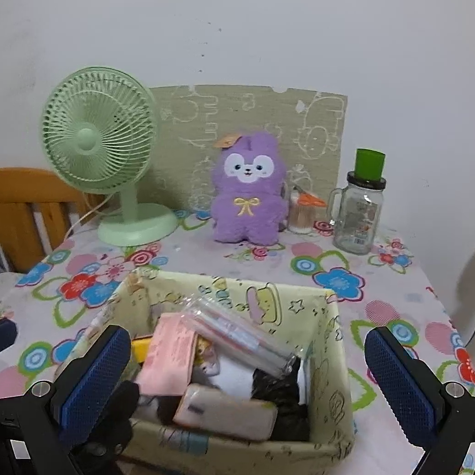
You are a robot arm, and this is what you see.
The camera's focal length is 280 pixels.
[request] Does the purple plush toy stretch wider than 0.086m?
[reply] Yep.
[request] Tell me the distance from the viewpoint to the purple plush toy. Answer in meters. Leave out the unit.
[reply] 0.490
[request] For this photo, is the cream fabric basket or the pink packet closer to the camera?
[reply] cream fabric basket
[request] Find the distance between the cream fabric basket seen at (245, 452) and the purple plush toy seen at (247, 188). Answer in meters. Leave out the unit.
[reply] 0.424
